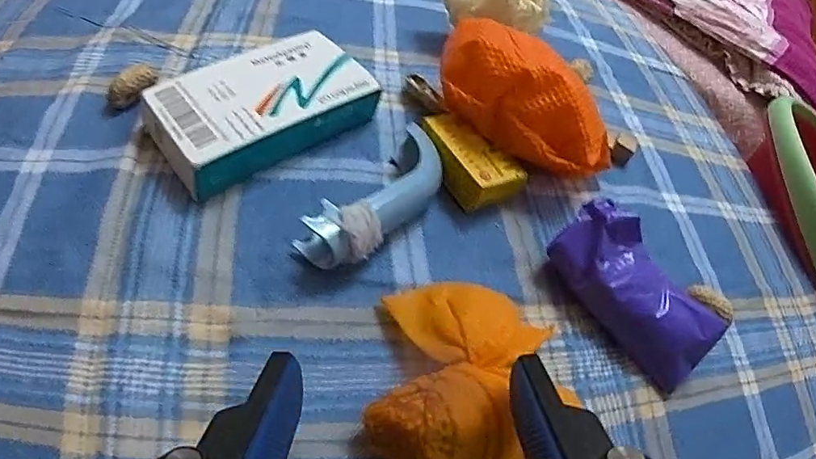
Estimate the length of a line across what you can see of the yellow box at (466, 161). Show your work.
True span ~ 2.6 cm
Edges: (445, 190), (483, 139)
Apparent span = sqrt((483 - 445)**2 + (190 - 139)**2) = 64 px
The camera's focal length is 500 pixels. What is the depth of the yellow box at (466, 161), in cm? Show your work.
Depth = focal length * true span / apparent span = 500 * 2.6 / 64 = 20.3 cm
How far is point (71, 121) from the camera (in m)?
0.175
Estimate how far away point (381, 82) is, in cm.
23.7
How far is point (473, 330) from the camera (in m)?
0.148
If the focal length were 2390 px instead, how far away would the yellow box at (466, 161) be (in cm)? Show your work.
Depth = focal length * true span / apparent span = 2390 * 2.6 / 64 = 97.1 cm
